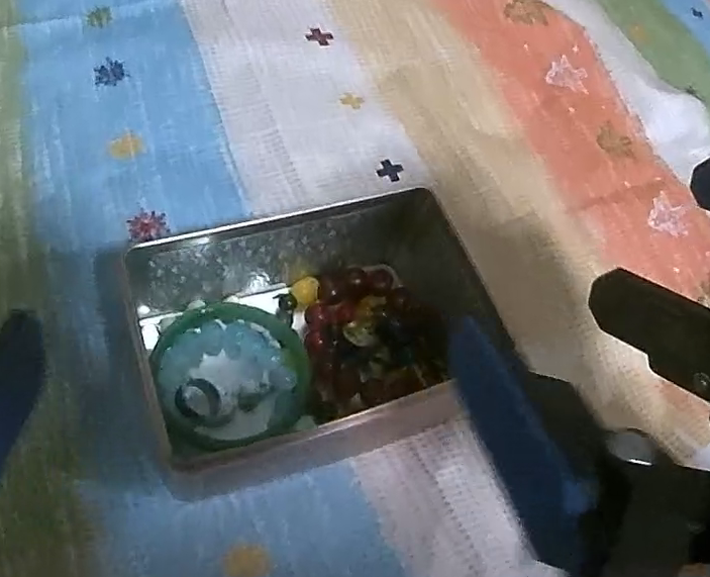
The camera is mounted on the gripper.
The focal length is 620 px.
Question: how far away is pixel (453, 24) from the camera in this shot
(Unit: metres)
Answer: 0.435 metres

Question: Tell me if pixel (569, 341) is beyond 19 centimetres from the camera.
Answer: yes

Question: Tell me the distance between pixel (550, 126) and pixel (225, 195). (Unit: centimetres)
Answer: 23.3 centimetres

